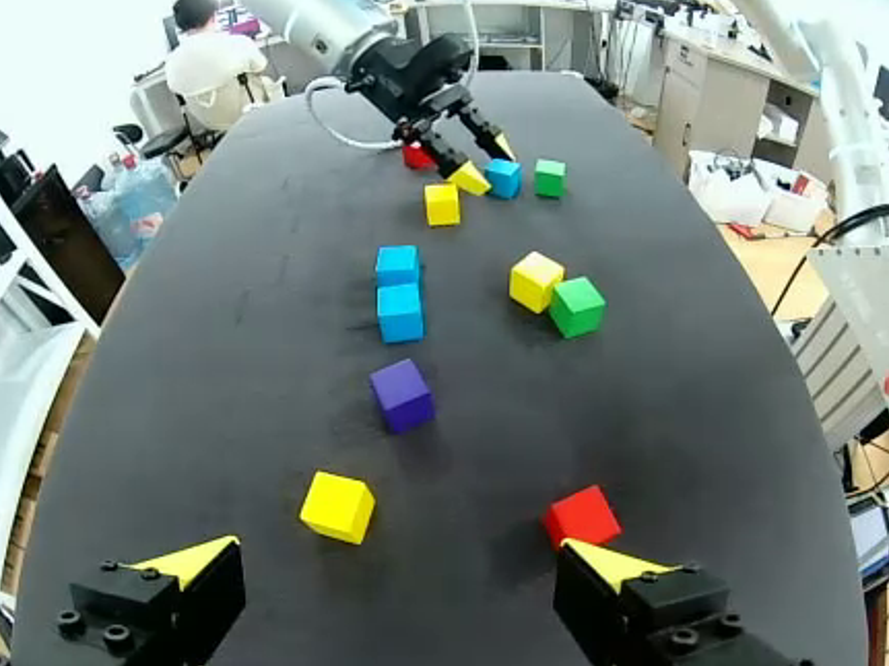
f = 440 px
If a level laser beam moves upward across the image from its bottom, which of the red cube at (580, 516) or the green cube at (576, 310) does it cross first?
the red cube
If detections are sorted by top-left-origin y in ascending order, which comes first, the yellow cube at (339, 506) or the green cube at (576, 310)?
the green cube
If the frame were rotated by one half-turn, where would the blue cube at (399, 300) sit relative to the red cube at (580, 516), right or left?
right
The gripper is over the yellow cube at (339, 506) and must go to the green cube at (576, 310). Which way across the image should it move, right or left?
right
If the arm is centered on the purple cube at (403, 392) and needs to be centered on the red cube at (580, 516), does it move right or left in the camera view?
right
